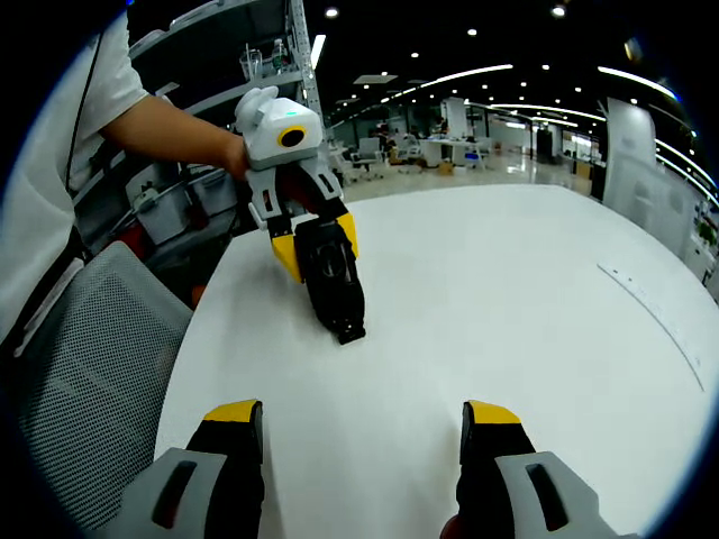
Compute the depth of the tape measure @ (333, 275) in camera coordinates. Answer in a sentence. The tape measure @ (333, 275) appears at a camera distance of 20.4 centimeters.
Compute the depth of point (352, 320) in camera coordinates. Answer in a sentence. Point (352, 320) appears at a camera distance of 20.9 centimeters.
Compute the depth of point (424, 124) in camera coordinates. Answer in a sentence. Point (424, 124) appears at a camera distance of 472.7 centimeters.
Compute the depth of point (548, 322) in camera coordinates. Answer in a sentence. Point (548, 322) appears at a camera distance of 17.8 centimeters.
